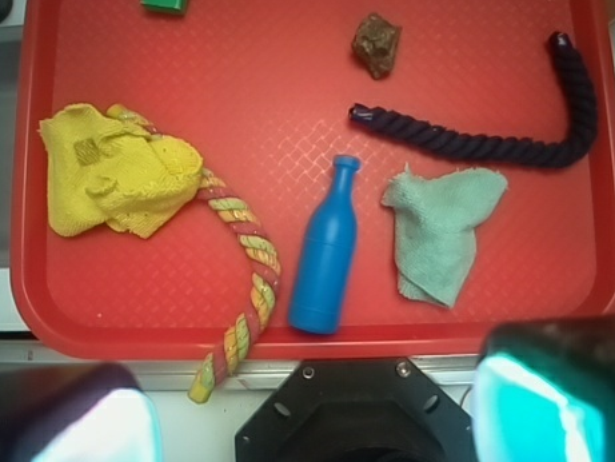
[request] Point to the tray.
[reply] column 276, row 55
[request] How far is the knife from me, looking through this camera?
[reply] I don't see the knife anywhere in the frame.
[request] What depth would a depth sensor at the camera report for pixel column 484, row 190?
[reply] 0.286 metres
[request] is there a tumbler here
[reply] no
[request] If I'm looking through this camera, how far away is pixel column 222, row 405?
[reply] 0.298 metres
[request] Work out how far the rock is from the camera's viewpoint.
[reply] 0.299 metres
